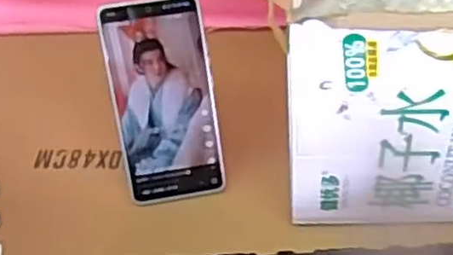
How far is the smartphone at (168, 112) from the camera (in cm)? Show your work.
Edges: (147, 0), (184, 198)
Actual size parallel to the image plane ~ 16.1 cm
Apparent size = sqrt((184 - 147)**2 + (198 - 0)**2) = 201 px
Focal length ~ 680 px
Depth = focal length * actual size / apparent size = 680 * 16.1 / 201 = 54.5 cm
